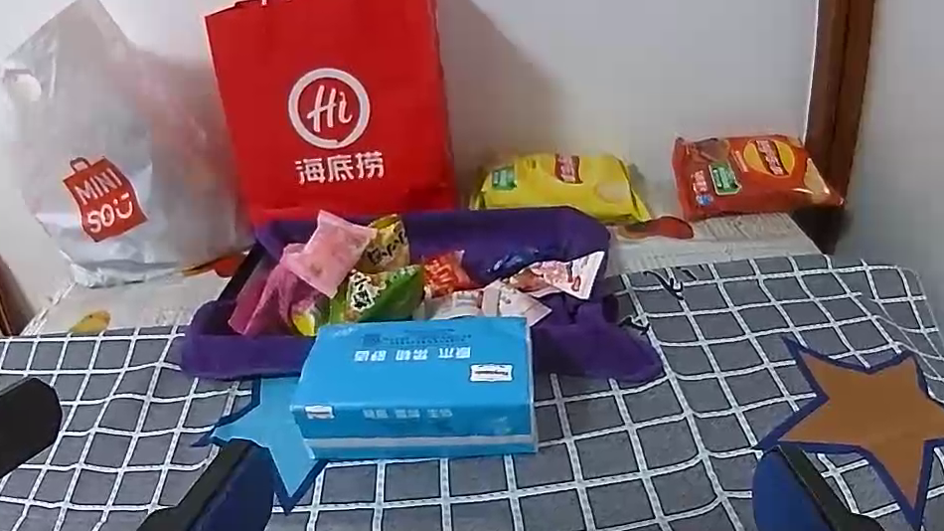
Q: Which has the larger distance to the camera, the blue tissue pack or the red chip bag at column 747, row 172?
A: red chip bag
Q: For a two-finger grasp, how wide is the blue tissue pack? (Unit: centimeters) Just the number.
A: 9.3
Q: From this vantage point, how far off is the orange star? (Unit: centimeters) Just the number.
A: 38.9
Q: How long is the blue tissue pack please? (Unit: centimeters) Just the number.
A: 15.4
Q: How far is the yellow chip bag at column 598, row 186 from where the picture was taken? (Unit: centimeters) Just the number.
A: 66.0
